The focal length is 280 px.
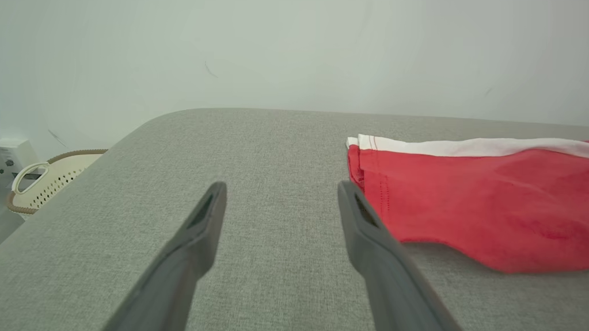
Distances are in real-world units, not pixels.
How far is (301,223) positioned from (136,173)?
0.190 meters

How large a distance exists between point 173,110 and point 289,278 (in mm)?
559

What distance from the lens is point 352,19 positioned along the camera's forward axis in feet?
1.666

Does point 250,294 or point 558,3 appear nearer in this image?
point 250,294

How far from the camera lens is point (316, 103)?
593 mm

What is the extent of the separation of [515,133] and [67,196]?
52.7 cm

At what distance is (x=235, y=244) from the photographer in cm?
20.6

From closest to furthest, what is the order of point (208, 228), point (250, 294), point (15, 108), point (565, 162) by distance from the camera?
point (208, 228) < point (250, 294) < point (565, 162) < point (15, 108)

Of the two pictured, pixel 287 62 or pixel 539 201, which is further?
pixel 287 62

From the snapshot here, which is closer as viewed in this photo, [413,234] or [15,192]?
[413,234]

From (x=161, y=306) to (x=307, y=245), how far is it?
0.494ft

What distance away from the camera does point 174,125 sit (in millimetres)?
387

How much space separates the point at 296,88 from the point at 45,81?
607 millimetres

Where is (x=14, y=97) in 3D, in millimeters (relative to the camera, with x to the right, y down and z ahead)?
(-722, -176, 649)

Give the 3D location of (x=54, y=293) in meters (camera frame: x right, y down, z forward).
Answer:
(-0.164, 0.088, 0.176)

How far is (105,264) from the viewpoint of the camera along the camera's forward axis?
195mm

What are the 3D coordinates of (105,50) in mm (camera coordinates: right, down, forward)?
(-409, -250, 570)

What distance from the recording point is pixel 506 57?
0.524 m

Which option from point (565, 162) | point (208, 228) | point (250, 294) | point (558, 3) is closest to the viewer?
point (208, 228)

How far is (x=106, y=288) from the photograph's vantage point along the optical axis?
17.9 centimetres

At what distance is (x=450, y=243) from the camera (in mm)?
176

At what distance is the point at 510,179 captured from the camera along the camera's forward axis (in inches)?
8.73

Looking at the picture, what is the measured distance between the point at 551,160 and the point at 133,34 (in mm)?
685
